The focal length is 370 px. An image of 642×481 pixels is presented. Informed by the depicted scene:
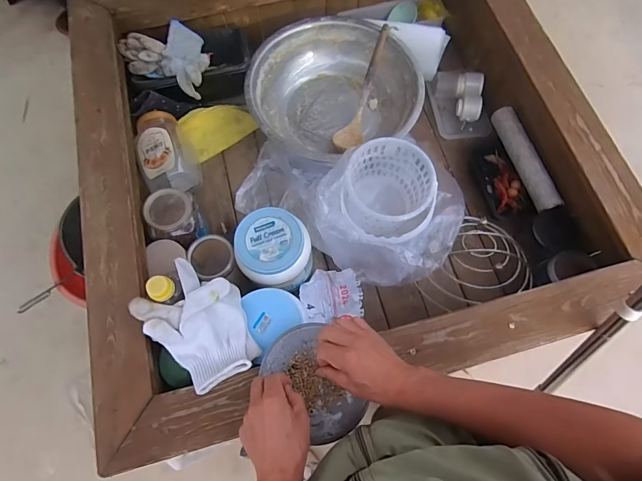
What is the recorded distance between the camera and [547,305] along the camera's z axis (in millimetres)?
559

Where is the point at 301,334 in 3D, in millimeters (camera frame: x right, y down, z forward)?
(-29, 139, 544)

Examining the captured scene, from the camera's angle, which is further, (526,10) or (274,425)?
(526,10)

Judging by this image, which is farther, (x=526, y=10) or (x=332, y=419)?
(x=526, y=10)

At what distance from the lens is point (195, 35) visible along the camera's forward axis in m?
0.84

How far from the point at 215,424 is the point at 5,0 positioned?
2217 mm

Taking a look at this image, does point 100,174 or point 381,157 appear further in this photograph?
point 381,157

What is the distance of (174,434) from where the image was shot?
19.63 inches

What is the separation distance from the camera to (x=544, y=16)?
1.85 m

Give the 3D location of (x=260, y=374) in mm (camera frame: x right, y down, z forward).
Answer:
(-84, 186, 513)

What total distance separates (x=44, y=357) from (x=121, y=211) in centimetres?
89.4

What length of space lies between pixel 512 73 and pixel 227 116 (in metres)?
0.63

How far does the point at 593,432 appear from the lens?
1.020 ft

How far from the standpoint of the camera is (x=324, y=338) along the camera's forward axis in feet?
1.64

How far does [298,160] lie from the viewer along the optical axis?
76.4cm

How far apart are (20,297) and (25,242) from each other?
22.5 centimetres

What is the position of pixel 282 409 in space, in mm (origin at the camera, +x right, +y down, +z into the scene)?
(-44, 195, 426)

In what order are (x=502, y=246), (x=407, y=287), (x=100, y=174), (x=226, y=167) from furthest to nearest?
(x=226, y=167)
(x=407, y=287)
(x=502, y=246)
(x=100, y=174)

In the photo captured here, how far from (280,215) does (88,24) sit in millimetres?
560

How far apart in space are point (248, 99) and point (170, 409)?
2.006 feet

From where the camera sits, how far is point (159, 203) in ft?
2.33

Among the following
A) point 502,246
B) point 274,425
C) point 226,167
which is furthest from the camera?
point 226,167

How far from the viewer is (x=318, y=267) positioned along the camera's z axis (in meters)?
0.79
